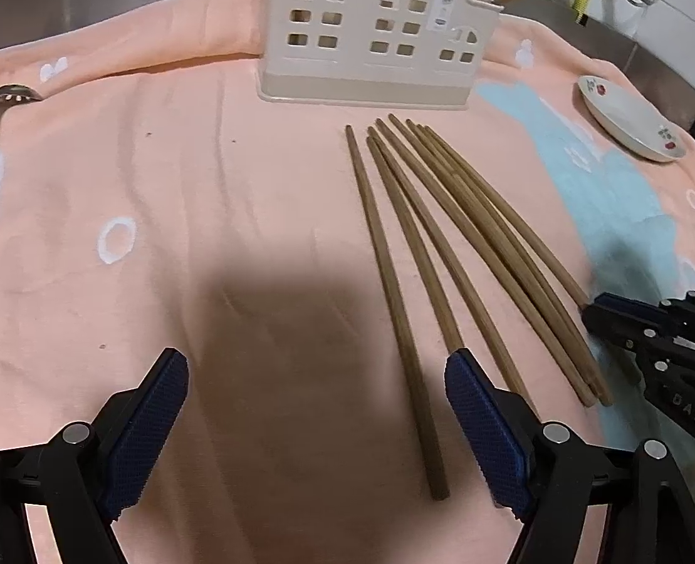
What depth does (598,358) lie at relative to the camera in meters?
0.19

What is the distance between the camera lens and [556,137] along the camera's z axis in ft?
1.11

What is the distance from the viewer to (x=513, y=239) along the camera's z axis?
226 millimetres

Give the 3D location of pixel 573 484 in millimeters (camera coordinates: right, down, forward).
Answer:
(44, 40, 58)

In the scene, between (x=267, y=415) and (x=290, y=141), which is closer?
(x=267, y=415)

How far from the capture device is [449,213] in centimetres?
23.0

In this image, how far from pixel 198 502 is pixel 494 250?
0.20 meters

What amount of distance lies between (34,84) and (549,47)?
0.61 meters

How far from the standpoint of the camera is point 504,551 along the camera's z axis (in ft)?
0.41

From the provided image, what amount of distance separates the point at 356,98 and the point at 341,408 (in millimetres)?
239

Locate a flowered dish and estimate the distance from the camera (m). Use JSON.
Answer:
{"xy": [627, 116], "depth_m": 0.417}

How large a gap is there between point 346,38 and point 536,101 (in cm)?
27.1

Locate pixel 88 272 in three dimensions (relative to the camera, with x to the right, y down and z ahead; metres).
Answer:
(-0.128, -0.002, 0.161)

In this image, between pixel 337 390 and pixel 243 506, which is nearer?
pixel 243 506

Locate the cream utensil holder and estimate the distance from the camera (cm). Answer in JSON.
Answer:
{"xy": [370, 29], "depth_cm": 23.6}

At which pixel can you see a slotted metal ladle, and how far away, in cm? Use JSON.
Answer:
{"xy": [9, 95], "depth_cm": 18.7}

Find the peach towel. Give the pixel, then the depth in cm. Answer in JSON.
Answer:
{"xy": [188, 198], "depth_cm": 19.9}

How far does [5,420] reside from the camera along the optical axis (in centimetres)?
10.9

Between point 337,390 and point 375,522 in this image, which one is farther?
point 337,390

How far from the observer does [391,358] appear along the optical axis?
0.556ft

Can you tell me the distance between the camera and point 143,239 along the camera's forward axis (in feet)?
0.58
